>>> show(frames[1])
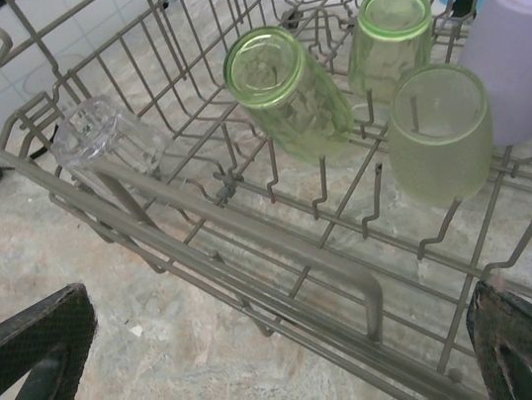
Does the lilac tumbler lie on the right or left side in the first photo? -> Right.
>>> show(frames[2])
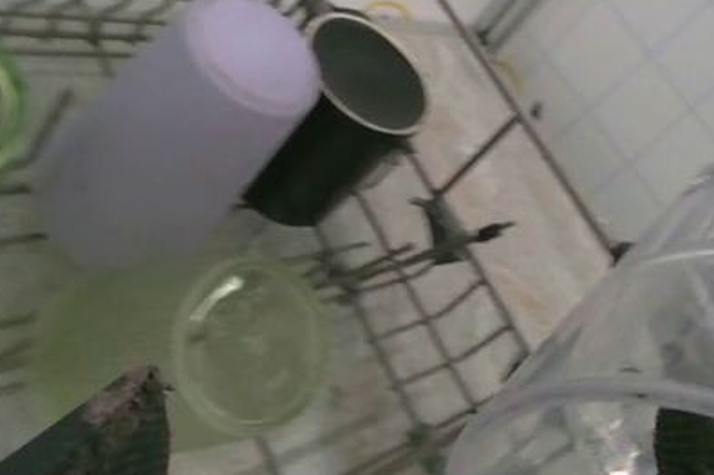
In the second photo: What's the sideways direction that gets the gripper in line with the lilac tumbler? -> Left.
